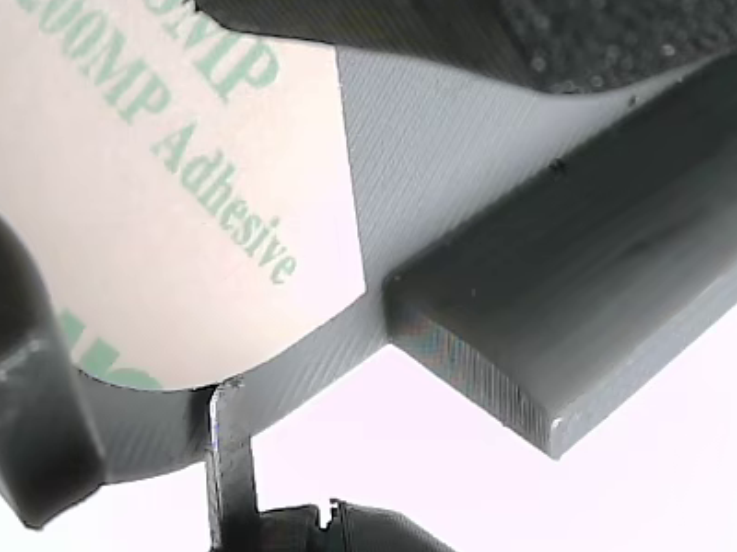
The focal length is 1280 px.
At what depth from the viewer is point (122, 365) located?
97 mm

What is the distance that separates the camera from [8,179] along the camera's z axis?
8.2 cm

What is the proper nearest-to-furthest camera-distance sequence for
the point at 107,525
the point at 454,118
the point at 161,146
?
1. the point at 161,146
2. the point at 454,118
3. the point at 107,525

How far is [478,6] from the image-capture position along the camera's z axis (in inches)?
2.26

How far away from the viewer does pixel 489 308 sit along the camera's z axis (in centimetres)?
11.5

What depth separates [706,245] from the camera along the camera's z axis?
0.120 meters

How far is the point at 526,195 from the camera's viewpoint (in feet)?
0.408

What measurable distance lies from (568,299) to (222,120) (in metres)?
0.039

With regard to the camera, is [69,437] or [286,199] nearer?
[69,437]

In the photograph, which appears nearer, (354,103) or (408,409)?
(354,103)

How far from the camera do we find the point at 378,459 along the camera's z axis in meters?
0.232

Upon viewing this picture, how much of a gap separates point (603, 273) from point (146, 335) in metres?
0.044

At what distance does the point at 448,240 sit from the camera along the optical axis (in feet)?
0.394

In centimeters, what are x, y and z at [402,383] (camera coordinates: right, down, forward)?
(0.6, 1.9, 22.4)

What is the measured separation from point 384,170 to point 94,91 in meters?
0.032

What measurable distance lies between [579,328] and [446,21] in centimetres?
5.7

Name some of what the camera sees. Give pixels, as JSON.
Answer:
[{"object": "protective film", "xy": [183, 148]}]

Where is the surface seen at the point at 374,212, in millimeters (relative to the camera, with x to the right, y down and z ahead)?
(1, -5, 110)
